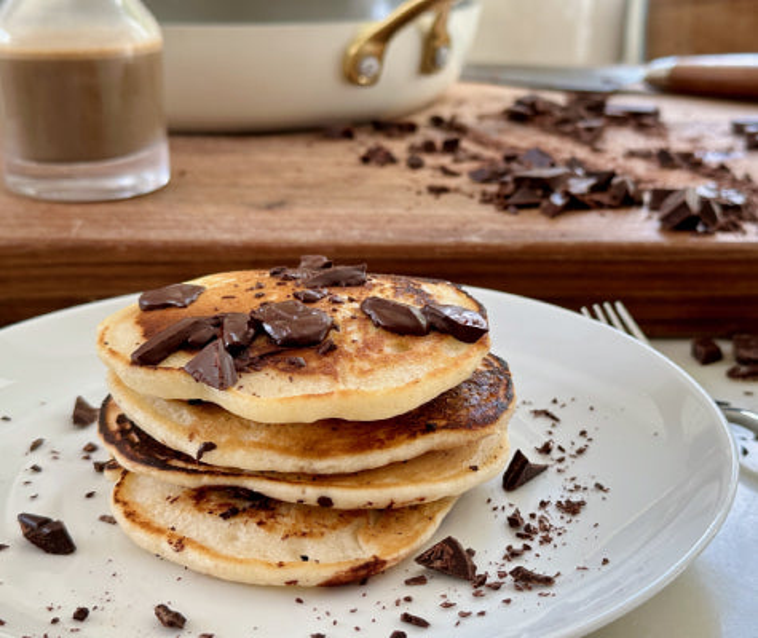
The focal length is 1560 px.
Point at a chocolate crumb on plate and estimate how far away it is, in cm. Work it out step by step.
Location: (449, 559)
Endpoints: (422, 552), (476, 568)
Size in pixels = √((476 − 422)² + (568 − 552)²) = 56 px
Real size ≈ 1.4 cm
Depth = focal length × real size ÷ size in pixels = 1560 × 1.4 ÷ 56 = 39.0 cm
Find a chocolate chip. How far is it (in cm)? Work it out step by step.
Location: (294, 324)
Endpoints: (252, 315), (329, 329)
Size in pixels = √((329 − 252)² + (329 − 315)²) = 78 px
Real size ≈ 2.0 cm
Depth = focal length × real size ÷ size in pixels = 1560 × 2.0 ÷ 78 = 40.0 cm
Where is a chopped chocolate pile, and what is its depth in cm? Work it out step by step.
Location: (552, 185)
Endpoints: (469, 177), (640, 193)
Size in pixels = √((640 − 469)² + (193 − 177)²) = 172 px
Real size ≈ 7.0 cm
Depth = focal length × real size ÷ size in pixels = 1560 × 7.0 ÷ 172 = 63.5 cm
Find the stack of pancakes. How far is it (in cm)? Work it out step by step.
Location: (299, 420)
Endpoints: (104, 442), (513, 394)
Size in pixels = √((513 − 104)² + (442 − 394)²) = 412 px
Real size ≈ 10.8 cm
Depth = focal length × real size ÷ size in pixels = 1560 × 10.8 ÷ 412 = 40.9 cm
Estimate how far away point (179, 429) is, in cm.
40.8
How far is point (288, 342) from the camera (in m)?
0.402
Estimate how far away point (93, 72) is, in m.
0.602
